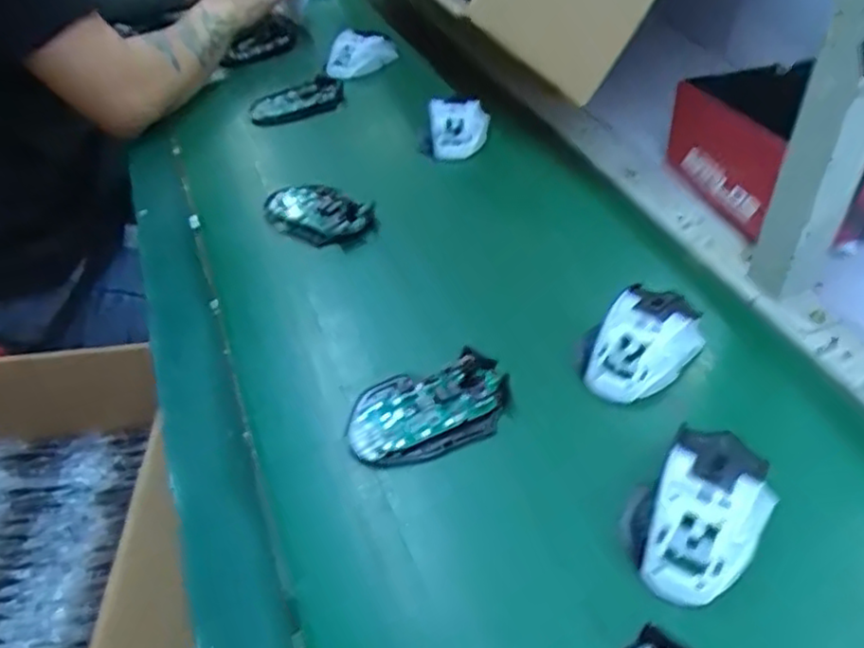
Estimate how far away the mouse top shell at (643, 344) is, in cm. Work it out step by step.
Edges: (677, 293), (606, 401)
Real size: about 9.5 cm
Apparent size = sqrt((677 - 606)^2 + (401 - 293)^2) = 129 px
Focal length: about 680 px
Depth = focal length * real size / apparent size = 680 * 9.5 / 129 = 50.1 cm
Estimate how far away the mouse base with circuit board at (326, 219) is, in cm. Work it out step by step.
Edges: (268, 196), (367, 233)
Real size: about 10.3 cm
Apparent size = sqrt((367 - 268)^2 + (233 - 196)^2) = 106 px
Depth = focal length * real size / apparent size = 680 * 10.3 / 106 = 66.1 cm
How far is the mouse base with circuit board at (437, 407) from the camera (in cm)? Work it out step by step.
Edges: (348, 445), (508, 379)
Real size: about 12.0 cm
Apparent size = sqrt((508 - 348)^2 + (445 - 379)^2) = 173 px
Depth = focal length * real size / apparent size = 680 * 12.0 / 173 = 47.2 cm
